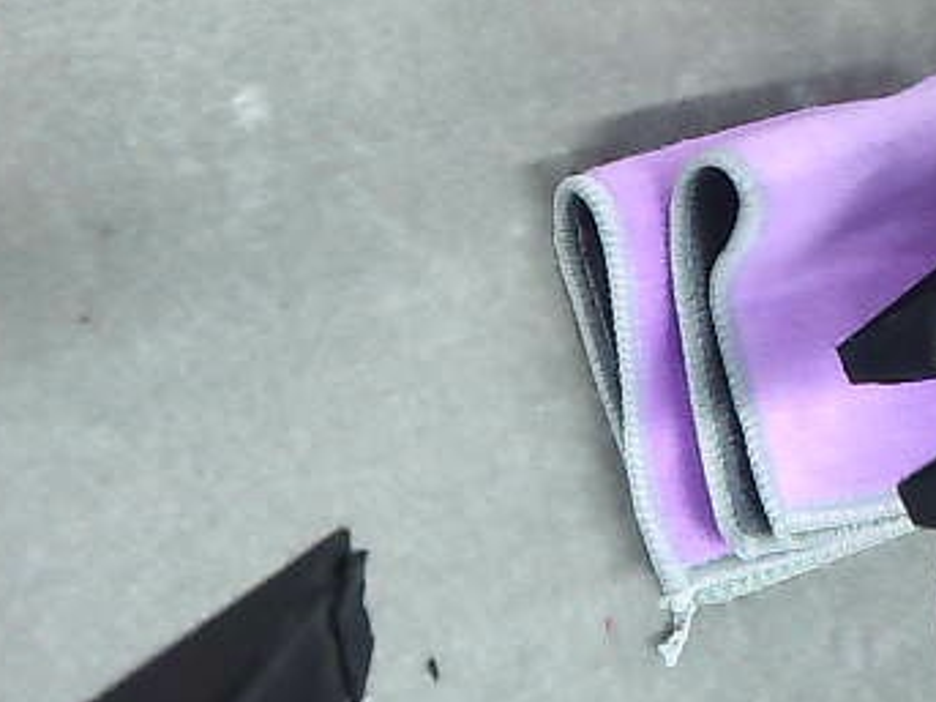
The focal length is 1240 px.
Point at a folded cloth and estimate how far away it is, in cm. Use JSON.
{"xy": [822, 260], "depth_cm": 32.4}
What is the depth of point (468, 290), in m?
0.308
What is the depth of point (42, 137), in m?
0.280
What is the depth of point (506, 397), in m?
0.307
